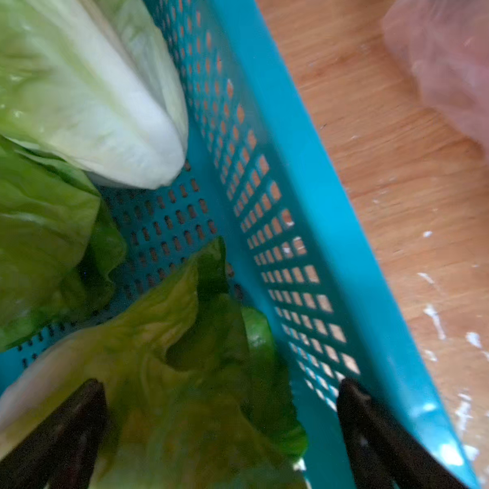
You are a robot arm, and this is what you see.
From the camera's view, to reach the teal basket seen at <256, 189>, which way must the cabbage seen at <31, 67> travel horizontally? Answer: right
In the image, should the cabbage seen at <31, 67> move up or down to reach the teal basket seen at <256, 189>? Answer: down
